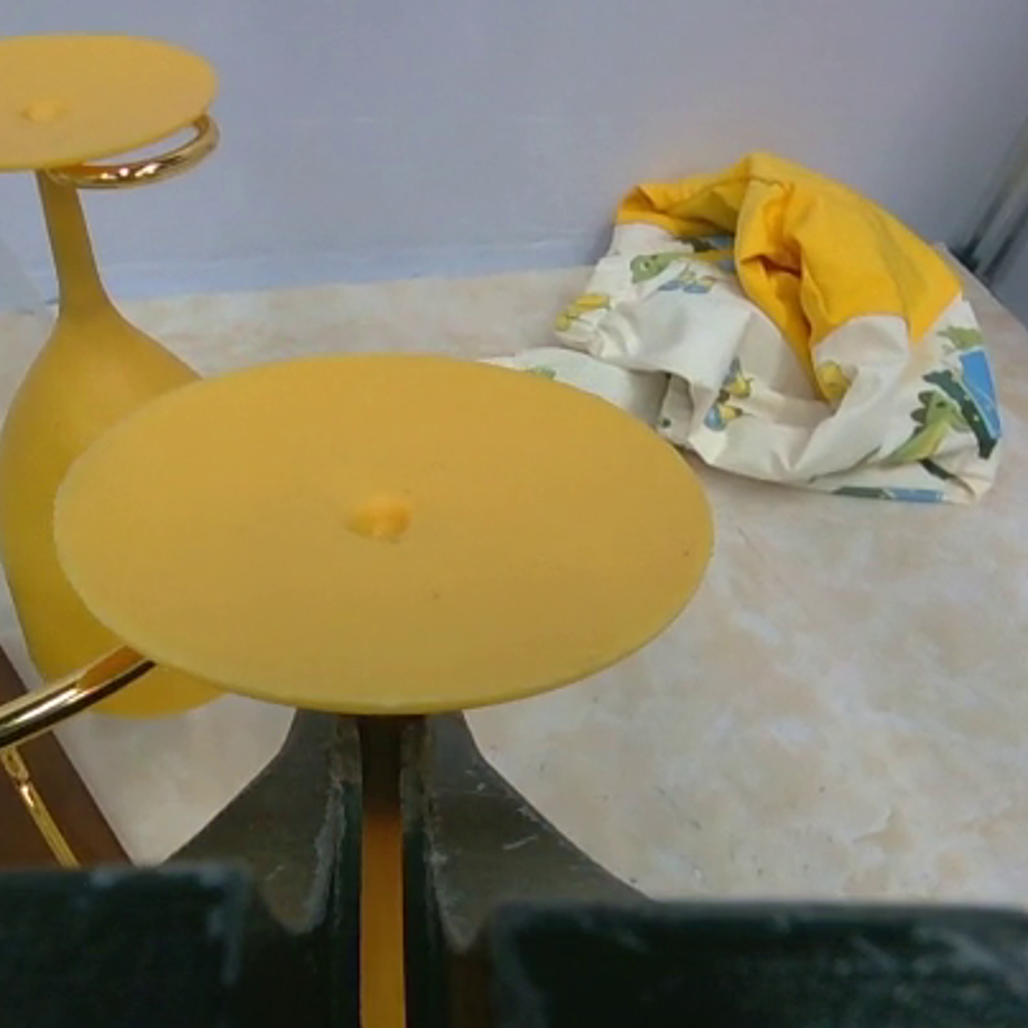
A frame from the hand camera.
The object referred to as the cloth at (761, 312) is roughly 9.8 inches long.
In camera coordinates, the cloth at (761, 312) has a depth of 20.3 inches.
